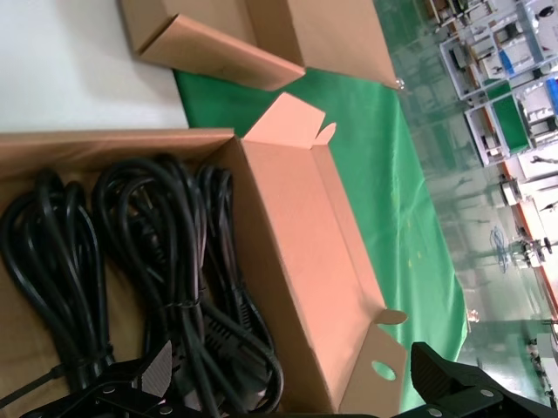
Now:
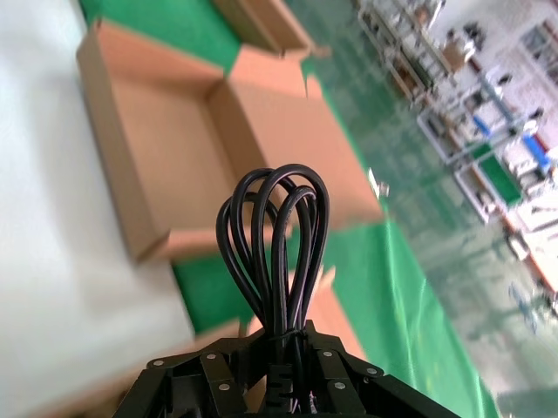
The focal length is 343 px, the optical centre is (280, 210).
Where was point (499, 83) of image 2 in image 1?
[537, 16]
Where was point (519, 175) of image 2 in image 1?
[530, 122]
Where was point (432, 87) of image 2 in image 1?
[464, 12]
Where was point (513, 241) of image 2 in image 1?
[507, 188]
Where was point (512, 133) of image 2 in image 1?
[535, 76]
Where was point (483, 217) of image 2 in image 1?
[484, 160]
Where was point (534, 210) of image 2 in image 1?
[535, 160]
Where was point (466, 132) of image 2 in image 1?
[488, 69]
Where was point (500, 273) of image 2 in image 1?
[486, 218]
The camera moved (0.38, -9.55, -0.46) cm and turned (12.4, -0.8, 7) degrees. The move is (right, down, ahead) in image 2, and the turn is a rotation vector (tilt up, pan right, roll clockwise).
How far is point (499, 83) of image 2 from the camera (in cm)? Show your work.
Same point in image 1: (537, 16)
Lens distortion: small
With the camera's turn undone = (537, 16) rotated by (-12.4, 0.8, -7) degrees = (500, 77)
Parallax in y = 77 - 83 = -6 px, too small to triangulate
Depth ≈ 501.0 cm
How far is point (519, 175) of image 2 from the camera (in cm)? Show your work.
Same point in image 1: (530, 122)
Lens distortion: small
With the camera's turn undone = (530, 122) rotated by (-12.4, 0.8, -7) degrees = (519, 169)
Parallax in y = 169 - 175 = -6 px, too small to triangulate
Depth ≈ 441.8 cm
